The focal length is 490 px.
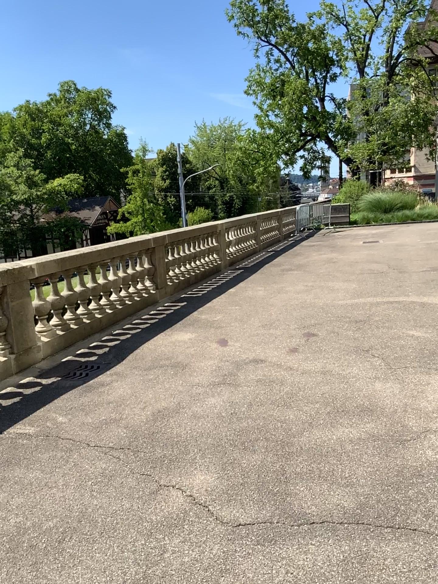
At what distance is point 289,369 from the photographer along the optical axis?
424cm

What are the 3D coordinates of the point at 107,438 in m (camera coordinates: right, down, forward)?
(-0.75, 1.03, 3.28)

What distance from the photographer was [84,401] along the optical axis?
400cm

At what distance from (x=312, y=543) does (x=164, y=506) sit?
0.78 m

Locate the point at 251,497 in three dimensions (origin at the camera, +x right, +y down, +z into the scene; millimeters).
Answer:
(171, 1099, 2520)

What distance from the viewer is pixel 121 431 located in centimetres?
337

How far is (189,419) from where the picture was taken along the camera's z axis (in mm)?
3471

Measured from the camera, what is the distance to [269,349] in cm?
487

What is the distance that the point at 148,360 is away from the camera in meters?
5.00

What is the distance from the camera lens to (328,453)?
9.34 ft

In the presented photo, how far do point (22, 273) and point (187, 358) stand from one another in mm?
1878

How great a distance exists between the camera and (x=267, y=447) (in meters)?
2.99

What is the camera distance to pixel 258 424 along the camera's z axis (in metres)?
3.30

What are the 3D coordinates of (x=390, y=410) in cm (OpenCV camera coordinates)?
(116, 84, 327)

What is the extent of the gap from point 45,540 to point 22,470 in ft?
2.44

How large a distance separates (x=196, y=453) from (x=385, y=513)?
115cm

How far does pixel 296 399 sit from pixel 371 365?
33.7 inches

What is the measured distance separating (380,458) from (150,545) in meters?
1.36
